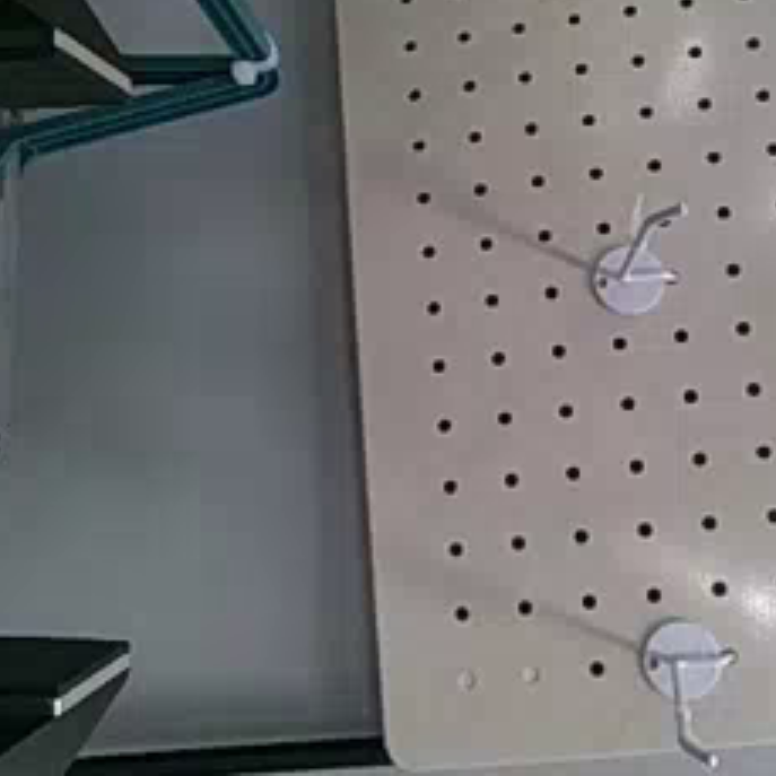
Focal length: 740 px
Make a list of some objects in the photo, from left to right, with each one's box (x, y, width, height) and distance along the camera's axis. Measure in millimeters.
1. white metal hook: [593, 197, 95, 118], 348 mm
2. white metal hook: [644, 620, 95, 153], 320 mm

